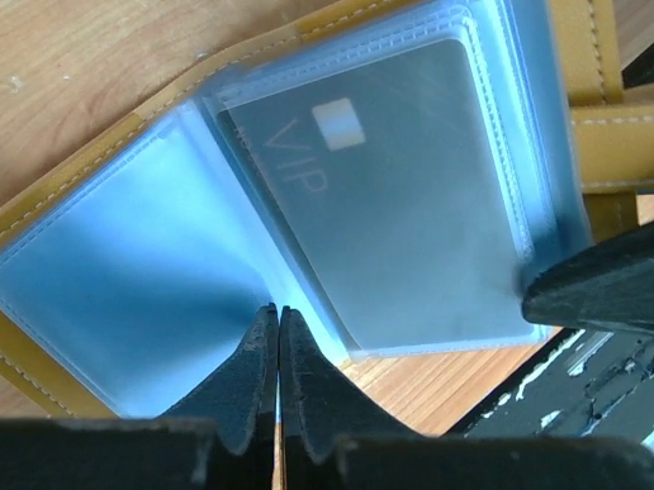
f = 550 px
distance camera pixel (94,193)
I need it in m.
0.110

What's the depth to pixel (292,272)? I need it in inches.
5.4

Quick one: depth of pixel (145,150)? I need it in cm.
11.4

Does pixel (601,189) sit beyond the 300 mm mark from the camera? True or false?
false

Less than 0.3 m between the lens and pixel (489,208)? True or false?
true

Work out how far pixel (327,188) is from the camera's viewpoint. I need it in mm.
122

